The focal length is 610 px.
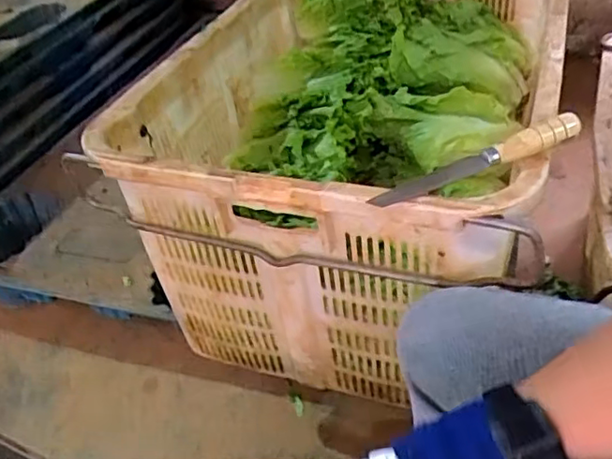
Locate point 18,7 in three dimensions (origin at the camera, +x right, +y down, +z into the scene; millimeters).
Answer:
(-681, -527, 1453)

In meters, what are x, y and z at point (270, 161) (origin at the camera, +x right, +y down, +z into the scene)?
(-0.047, -0.089, 0.805)

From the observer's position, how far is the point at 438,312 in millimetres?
523

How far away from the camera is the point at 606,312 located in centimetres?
50.2

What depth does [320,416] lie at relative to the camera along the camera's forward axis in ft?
3.115

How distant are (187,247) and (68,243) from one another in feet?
1.609

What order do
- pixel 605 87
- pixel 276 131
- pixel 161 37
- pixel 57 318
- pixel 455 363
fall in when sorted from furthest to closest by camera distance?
pixel 161 37, pixel 57 318, pixel 605 87, pixel 276 131, pixel 455 363

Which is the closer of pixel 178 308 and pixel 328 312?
pixel 328 312

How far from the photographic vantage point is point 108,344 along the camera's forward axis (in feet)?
3.545

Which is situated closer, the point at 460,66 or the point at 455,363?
the point at 455,363

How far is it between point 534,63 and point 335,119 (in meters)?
0.407

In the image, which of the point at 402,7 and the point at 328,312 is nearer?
the point at 328,312

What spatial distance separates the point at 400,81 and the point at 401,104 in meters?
0.095

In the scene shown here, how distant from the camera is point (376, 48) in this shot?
0.992 meters

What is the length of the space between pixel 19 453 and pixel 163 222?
267 mm

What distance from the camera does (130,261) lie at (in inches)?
40.83

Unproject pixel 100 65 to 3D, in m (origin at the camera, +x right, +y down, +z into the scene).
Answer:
(-0.490, -0.393, 1.465)

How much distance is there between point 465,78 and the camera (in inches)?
36.14

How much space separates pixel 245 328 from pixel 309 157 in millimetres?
232

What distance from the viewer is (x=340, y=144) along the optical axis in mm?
796

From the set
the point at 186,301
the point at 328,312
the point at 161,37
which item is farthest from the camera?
the point at 161,37

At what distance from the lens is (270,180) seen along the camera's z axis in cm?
55.3

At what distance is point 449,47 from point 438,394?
0.609 metres
